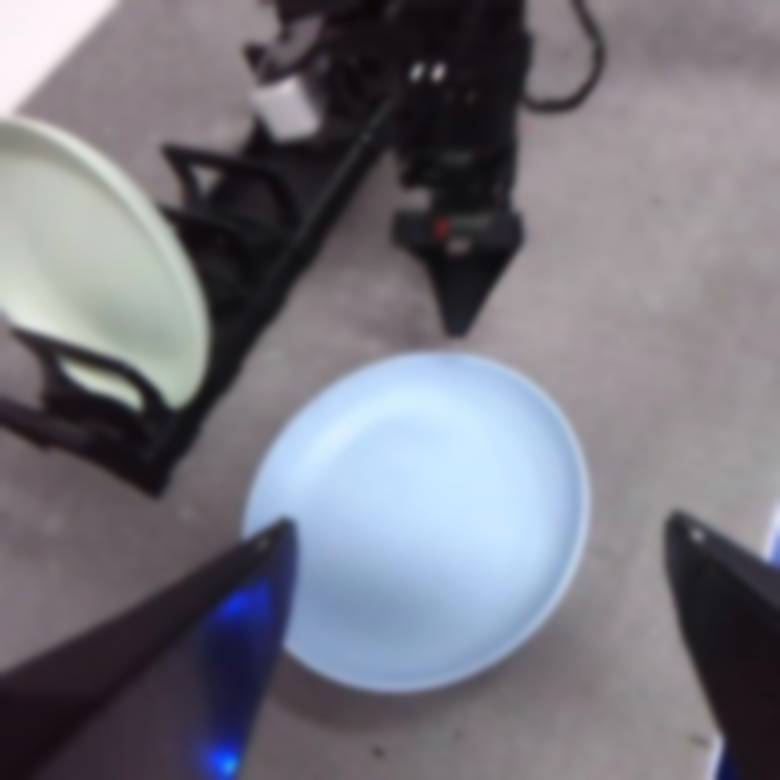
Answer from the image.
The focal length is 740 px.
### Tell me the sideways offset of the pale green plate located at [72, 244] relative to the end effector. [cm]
Left 25.9 centimetres

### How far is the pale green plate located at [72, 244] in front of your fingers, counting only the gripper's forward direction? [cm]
Approx. 35.6 centimetres

